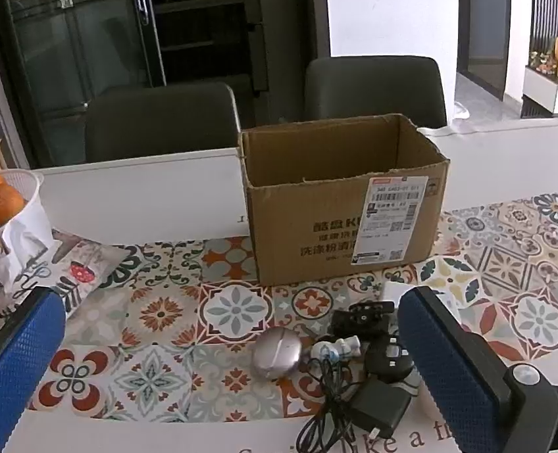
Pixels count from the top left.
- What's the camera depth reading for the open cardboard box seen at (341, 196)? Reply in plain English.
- About 0.443 meters.
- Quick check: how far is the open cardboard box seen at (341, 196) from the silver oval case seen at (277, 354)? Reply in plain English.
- Just about 0.182 meters.
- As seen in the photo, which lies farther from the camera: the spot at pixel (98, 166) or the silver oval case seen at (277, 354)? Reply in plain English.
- That would be the spot at pixel (98, 166).
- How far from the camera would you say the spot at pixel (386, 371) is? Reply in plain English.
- Approximately 0.384 meters.
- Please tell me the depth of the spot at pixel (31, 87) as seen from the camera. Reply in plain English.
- Close to 1.582 meters.
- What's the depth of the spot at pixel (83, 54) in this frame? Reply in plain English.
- Roughly 1.537 meters from the viewpoint.
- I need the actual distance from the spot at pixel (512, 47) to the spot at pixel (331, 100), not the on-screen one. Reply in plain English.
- The distance is about 2.550 meters.
